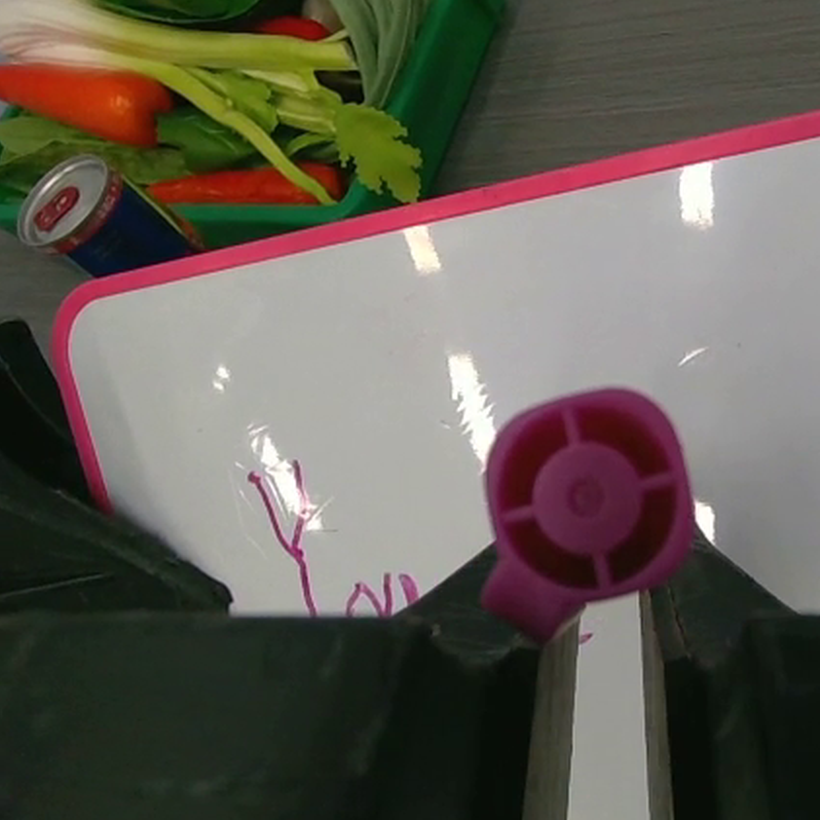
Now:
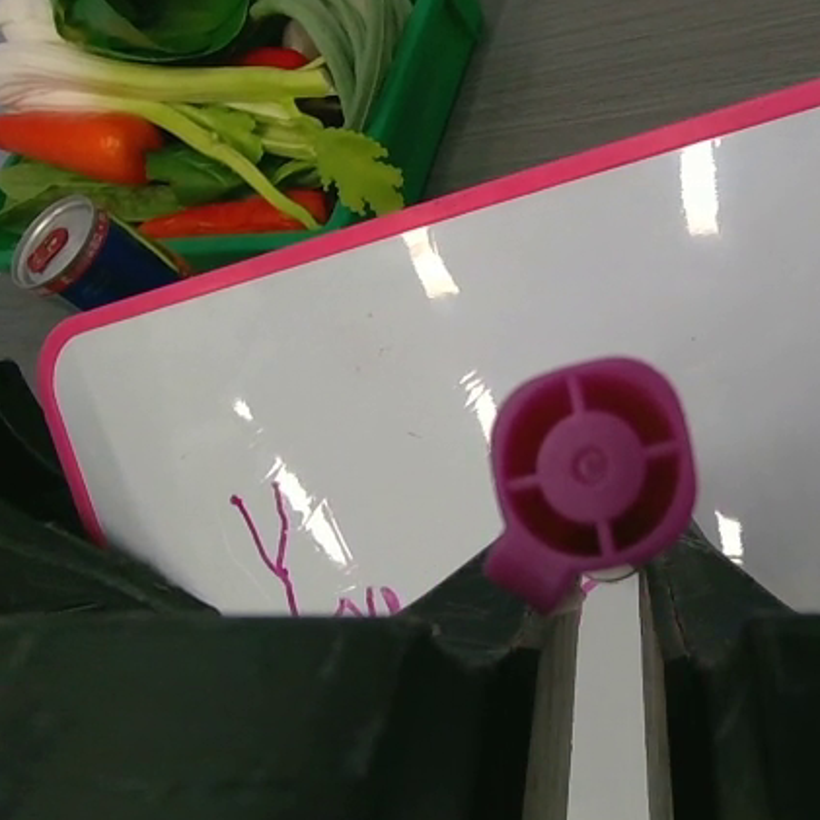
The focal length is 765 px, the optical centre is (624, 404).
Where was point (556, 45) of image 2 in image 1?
[579, 35]
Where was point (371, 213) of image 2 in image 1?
[387, 192]
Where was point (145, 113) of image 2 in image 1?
[156, 75]
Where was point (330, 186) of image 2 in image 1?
[348, 162]
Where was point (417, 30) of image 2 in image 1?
[442, 11]
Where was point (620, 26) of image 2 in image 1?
[645, 21]
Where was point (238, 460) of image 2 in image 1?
[255, 438]
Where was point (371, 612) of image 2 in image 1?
[387, 600]
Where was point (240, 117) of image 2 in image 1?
[256, 86]
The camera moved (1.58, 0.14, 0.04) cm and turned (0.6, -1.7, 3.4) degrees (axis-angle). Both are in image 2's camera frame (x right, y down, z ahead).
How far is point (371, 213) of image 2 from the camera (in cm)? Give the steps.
Same point in image 1: (387, 192)
Lens distortion: small
Without the rotation = (387, 192) rotated by (-0.6, 1.7, -3.4) degrees = (401, 216)
Shift in x = 401 − 371 = 30 px
Pixels from centre = 401 − 624 = -223 px
Depth = (focal length × move right − pixels from centre × move ahead) / shift = (765 × 1.58 − (-223) × 0.04) / 30 = (1208.7 − (-8.92)) / 30 = 1217.62 / 30 = 40.6 cm
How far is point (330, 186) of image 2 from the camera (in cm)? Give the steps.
Same point in image 1: (348, 162)
Lens distortion: small
Without the rotation = (348, 162) rotated by (-0.6, 1.7, -3.4) degrees = (361, 189)
Shift in x = 361 − 330 = 31 px
Pixels from centre = 361 − 624 = -263 px
Depth = (focal length × move right − pixels from centre × move ahead) / shift = (765 × 1.58 − (-263) × 0.04) / 31 = (1208.7 − (-10.52)) / 31 = 1219.22 / 31 = 39.3 cm
